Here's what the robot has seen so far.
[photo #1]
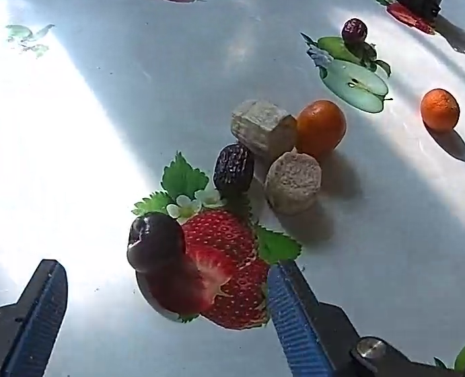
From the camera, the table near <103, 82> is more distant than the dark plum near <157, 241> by 7.0 cm.
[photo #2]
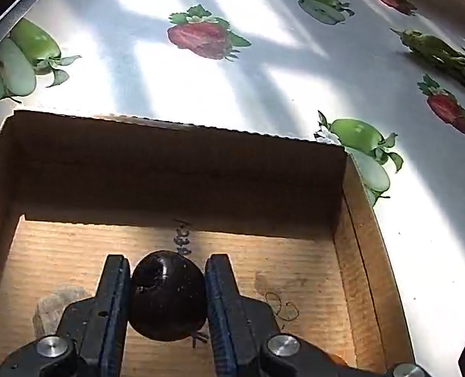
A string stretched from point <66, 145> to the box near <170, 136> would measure 5.9 cm.
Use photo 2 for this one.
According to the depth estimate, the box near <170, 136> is 22.5 cm from the camera.
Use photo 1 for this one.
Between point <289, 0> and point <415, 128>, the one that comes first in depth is point <415, 128>.
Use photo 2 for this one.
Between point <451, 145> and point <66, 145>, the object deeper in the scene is point <451, 145>.
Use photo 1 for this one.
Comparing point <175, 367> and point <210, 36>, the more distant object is point <210, 36>.
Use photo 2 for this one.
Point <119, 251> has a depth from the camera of 20.7 cm.
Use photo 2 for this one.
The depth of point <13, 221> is 19.9 cm.
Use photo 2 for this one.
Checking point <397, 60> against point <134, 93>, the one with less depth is point <134, 93>.
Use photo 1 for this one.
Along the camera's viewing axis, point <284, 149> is 21.3 cm out.
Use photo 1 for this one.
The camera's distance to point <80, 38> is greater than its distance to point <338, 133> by 3.8 cm.
